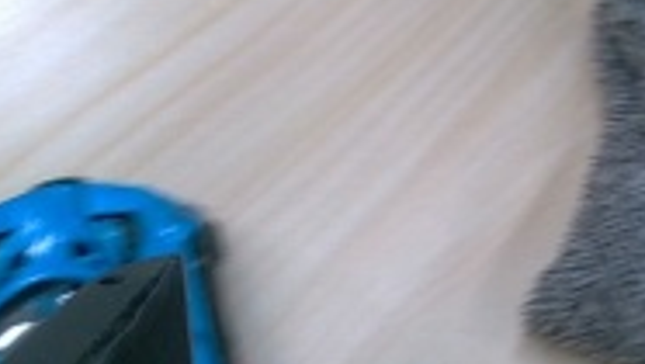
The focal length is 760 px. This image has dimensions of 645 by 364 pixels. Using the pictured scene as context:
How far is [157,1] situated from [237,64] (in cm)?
3.5

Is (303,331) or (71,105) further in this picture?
(71,105)

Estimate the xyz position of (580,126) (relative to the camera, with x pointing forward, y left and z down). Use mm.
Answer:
(206, -72, -15)

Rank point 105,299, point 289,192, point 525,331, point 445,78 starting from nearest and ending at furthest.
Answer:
point 105,299
point 525,331
point 289,192
point 445,78

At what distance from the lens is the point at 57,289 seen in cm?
15.8

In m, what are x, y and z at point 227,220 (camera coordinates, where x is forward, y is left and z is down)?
(0.191, 0.023, 0.010)

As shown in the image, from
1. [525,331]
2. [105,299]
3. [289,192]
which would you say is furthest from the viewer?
[289,192]

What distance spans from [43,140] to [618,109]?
0.496 ft

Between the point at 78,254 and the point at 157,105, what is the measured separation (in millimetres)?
61

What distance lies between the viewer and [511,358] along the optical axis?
16.8 centimetres

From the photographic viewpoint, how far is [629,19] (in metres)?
0.200

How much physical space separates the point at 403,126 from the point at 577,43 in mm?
62

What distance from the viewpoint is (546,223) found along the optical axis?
18.8cm

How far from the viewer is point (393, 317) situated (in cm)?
17.5

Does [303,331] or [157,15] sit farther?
[157,15]

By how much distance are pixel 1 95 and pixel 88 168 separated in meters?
0.036

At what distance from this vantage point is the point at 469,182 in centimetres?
19.6

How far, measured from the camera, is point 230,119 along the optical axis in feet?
0.686

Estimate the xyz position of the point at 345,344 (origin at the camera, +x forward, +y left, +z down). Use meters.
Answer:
(0.171, -0.005, 0.038)

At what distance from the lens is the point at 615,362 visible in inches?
6.42

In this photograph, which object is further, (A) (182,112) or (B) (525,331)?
(A) (182,112)

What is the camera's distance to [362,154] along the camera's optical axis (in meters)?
0.202

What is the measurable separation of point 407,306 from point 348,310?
0.014m
